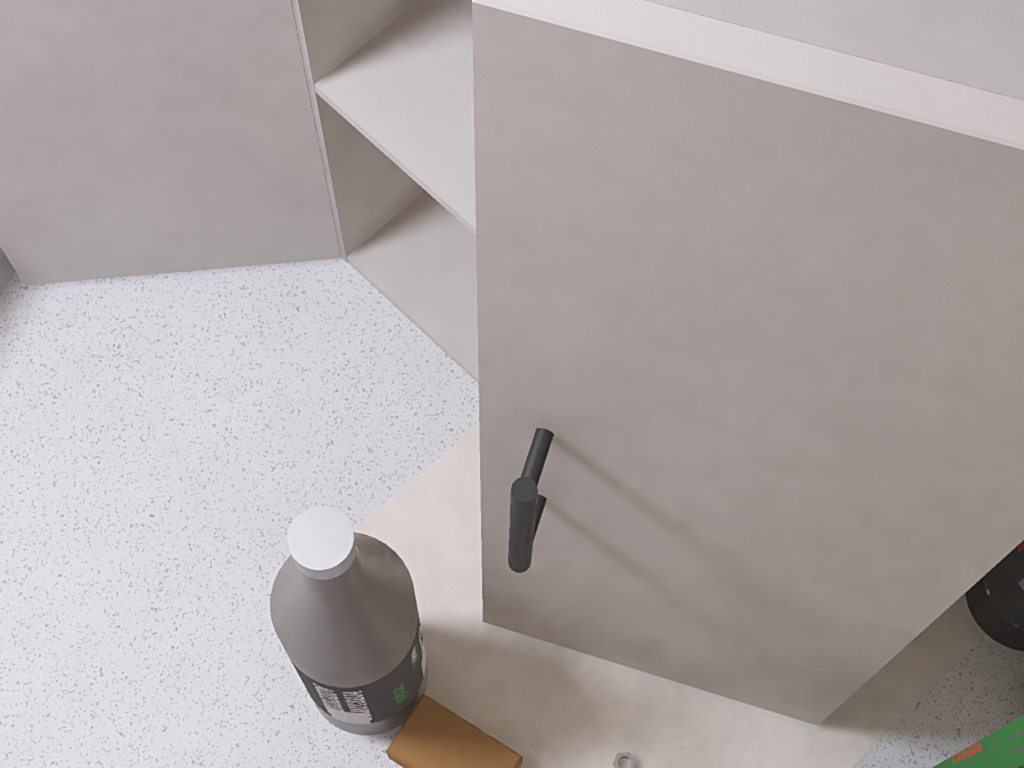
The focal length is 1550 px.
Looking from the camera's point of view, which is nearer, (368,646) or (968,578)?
(968,578)

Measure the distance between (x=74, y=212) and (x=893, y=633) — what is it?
574 mm

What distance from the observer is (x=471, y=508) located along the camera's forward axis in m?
1.03

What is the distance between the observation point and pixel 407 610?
80.3 centimetres

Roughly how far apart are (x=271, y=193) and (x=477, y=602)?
29.5 centimetres

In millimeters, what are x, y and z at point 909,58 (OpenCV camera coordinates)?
(164, -135, 642)

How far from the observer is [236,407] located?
1.05m

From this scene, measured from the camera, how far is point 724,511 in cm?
67.1

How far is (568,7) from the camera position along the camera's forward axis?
15.30 inches

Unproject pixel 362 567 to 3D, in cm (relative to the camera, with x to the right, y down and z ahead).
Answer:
(-7.2, 8.9, 75.1)

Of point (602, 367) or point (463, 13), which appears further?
point (463, 13)

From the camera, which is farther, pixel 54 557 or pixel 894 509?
pixel 54 557

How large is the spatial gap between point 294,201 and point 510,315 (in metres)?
0.49

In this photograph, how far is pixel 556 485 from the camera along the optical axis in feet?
2.32

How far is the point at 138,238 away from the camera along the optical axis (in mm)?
1036

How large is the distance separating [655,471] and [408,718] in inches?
14.07

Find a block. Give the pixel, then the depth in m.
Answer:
(446,741), 0.938 m

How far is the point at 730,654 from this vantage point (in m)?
0.88
